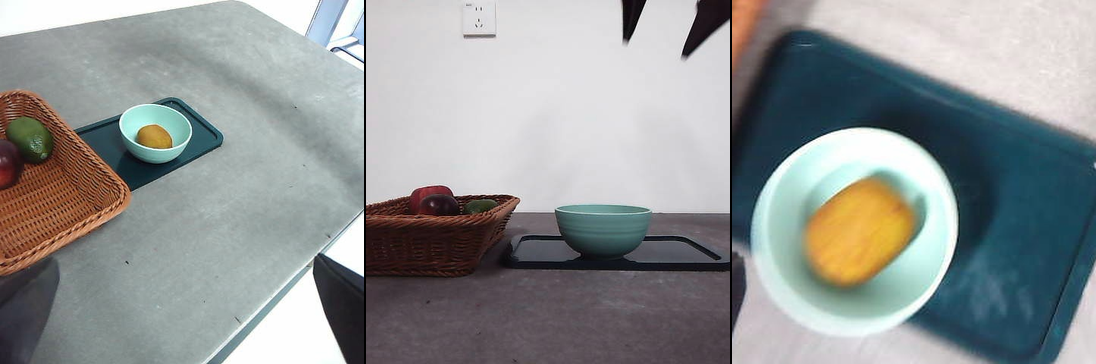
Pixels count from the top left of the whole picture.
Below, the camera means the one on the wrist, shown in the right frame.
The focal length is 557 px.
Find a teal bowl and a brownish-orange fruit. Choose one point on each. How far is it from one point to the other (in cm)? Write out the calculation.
Teal bowl: at (780, 224), depth ≈ 34.8 cm
Brownish-orange fruit: at (860, 230), depth ≈ 34.6 cm
Gap across the image ≈ 5.0 cm
Depth gap = 34.8 - 34.6 = 0.2 cm
Distance = √(gap across the image² + depth gap²) = √(5.0² + 0.2²) = 5.0 cm
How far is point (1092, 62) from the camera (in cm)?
39.4
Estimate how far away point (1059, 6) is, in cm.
40.1
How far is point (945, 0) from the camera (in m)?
0.408
